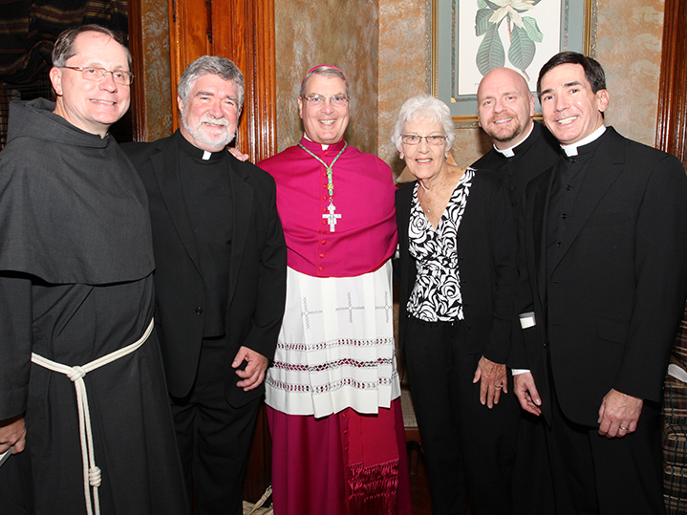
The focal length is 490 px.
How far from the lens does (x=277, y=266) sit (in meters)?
2.13

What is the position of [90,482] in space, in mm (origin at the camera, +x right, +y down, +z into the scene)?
(-774, 689, 1480)

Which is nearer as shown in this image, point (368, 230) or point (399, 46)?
point (368, 230)

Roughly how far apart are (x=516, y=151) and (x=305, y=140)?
1067 mm

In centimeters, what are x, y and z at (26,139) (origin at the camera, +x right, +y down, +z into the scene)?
(-92, -34, 140)

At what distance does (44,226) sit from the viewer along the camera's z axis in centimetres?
138

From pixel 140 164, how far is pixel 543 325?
5.46 ft

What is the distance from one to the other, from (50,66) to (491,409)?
15.5 feet

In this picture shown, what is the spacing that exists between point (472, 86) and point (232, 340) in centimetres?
296

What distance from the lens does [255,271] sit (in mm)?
2049

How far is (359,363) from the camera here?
2251 mm

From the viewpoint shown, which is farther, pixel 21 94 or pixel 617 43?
pixel 21 94

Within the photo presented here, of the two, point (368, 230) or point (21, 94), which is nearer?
point (368, 230)

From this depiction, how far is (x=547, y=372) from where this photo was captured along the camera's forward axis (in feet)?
6.28

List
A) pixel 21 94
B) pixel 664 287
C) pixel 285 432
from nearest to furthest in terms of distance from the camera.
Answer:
pixel 664 287, pixel 285 432, pixel 21 94

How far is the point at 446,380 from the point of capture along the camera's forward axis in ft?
7.03

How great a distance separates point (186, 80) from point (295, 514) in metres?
1.99

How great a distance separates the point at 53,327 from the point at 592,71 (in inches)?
78.8

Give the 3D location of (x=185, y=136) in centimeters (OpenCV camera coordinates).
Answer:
(-65, -50, 199)

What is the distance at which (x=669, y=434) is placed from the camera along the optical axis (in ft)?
8.67

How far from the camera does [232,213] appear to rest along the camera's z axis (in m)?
1.96

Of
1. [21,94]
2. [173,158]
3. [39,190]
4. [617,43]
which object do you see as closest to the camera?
[39,190]

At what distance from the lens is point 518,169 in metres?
2.47
